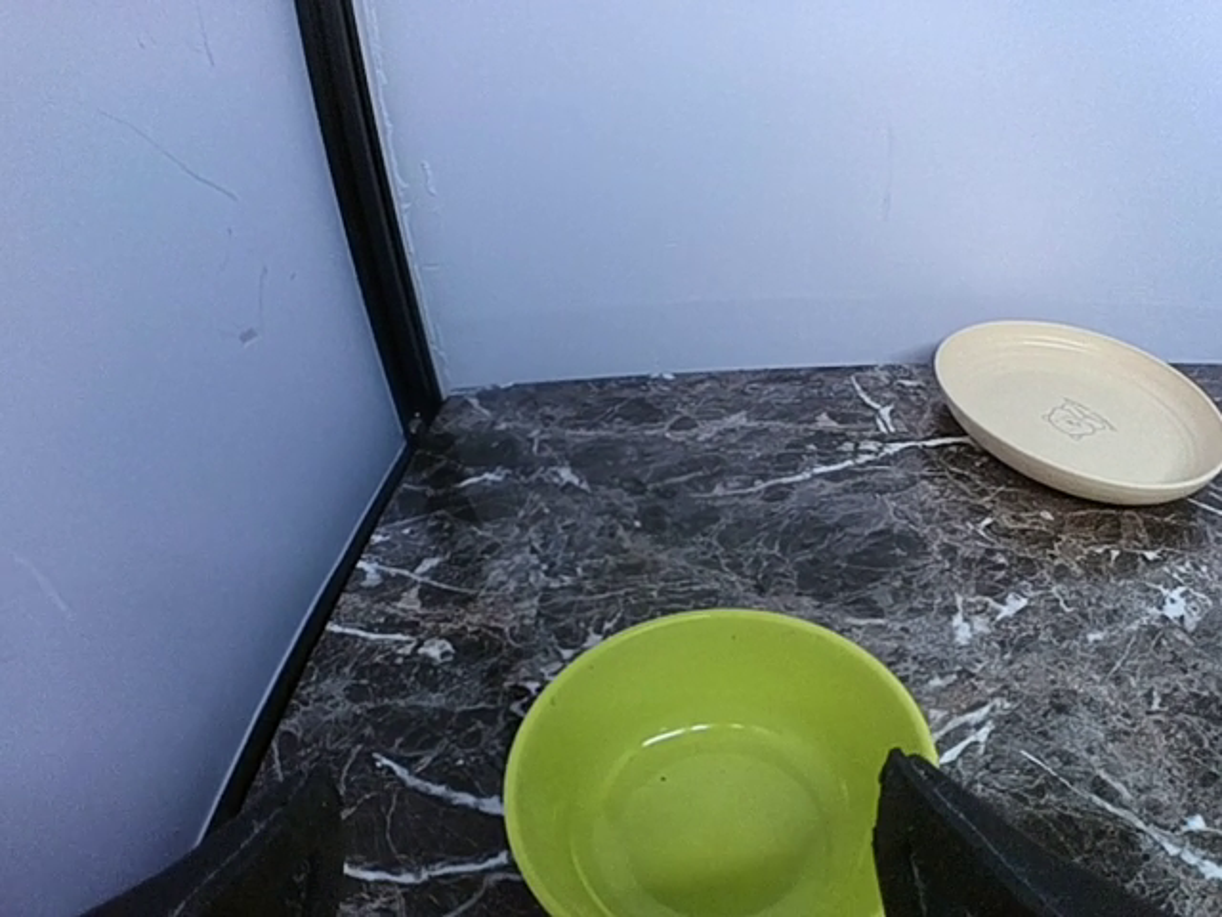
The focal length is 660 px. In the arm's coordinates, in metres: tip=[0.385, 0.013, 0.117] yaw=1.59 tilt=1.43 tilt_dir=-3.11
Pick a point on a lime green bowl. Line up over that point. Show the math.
Lime green bowl: pixel (694, 768)
Where the gripper would land: below the image
Gap right in the image ≈ 0.018 m
Gap up in the image ≈ 0.061 m
Image right, in the arm's axes = (cos(yaw), sin(yaw)) = (cos(1.59), sin(1.59)) = (-0.019, 1.000)
Image up, in the arm's axes = (-sin(yaw), cos(yaw)) = (-1.000, -0.019)
Move = gap right × image right + gap up × image up = 0.018 × (-0.019, 1.000) + 0.061 × (-1.000, -0.019) = (-0.061, 0.017) m
Goal = tip + move = (0.385, 0.013) + (-0.061, 0.017) = (0.324, 0.030) m
Length of the move = √((-0.061)² + 0.017²) = 0.063 m
Lined up already (within 0.02 m)? 0.063 ≥ 0.02, so no
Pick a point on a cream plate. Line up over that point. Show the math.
Cream plate: pixel (1089, 415)
Where the gripper would land: below the image
Gap right in the image ≈ 0.298 m
Gap up in the image ≈ 0.247 m
Image right, in the arm's axes = (cos(yaw), sin(yaw)) = (cos(1.59), sin(1.59)) = (-0.019, 1.000)
Image up, in the arm's axes = (-sin(yaw), cos(yaw)) = (-1.000, -0.019)
Move = gap right × image right + gap up × image up = 0.298 × (-0.019, 1.000) + 0.247 × (-1.000, -0.019) = (-0.253, 0.293) m
Goal = tip + move = (0.385, 0.013) + (-0.253, 0.293) = (0.132, 0.306) m
Length of the move = √((-0.253)² + 0.293²) = 0.387 m
Lined up already (within 0.02 m)? 0.387 ≥ 0.02, so no
